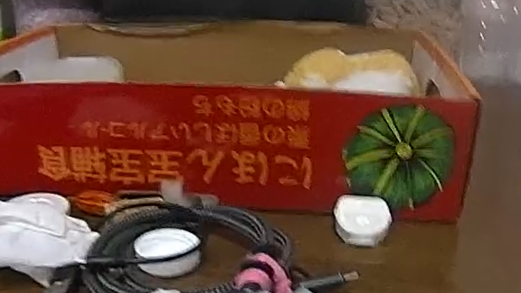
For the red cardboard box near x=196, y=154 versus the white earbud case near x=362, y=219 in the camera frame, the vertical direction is up.
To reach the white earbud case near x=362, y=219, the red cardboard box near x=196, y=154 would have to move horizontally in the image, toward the right.
